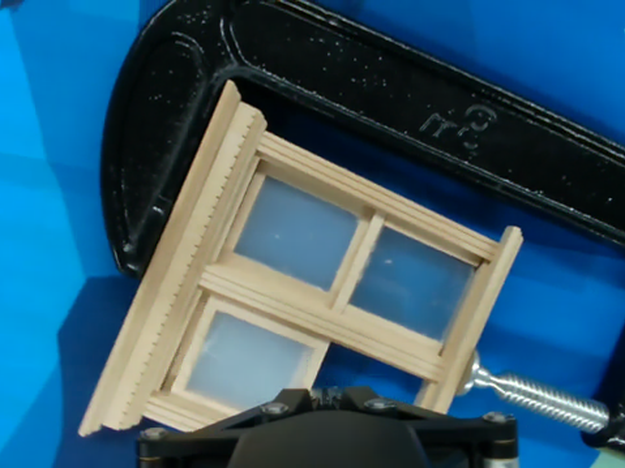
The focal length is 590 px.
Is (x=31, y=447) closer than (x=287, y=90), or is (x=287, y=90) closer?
(x=287, y=90)

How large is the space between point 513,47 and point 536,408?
16.8cm

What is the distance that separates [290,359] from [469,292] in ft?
0.29

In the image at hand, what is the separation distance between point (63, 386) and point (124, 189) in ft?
0.33

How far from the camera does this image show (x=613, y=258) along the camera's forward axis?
0.936 ft

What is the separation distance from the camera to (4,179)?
0.881ft

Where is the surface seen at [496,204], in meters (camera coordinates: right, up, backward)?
(0.088, 0.014, -0.280)

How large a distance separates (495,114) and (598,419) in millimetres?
150

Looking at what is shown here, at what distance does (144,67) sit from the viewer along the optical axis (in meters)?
0.25

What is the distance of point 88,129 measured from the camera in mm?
268

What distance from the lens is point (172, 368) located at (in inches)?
10.84

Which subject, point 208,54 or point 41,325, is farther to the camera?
point 41,325

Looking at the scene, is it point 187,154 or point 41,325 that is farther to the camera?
point 41,325

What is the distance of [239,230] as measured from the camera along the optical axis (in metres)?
0.27

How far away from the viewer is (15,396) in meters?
0.28

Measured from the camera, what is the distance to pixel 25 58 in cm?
26.5

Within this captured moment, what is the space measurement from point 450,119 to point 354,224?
65 millimetres

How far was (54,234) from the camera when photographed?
27.1 centimetres

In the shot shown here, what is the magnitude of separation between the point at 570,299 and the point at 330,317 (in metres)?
0.12

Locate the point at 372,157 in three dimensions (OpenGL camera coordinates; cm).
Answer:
(2.8, 3.6, -27.5)

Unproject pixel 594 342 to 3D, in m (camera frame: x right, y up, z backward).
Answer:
(0.140, -0.054, -0.288)
